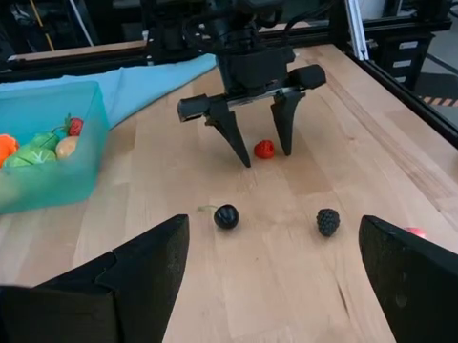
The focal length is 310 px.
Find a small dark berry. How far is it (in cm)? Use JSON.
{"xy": [329, 220], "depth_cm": 29.4}
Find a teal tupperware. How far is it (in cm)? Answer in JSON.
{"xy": [21, 113], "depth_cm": 44.9}
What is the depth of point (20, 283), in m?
0.280
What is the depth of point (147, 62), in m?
0.631
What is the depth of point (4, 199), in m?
0.330
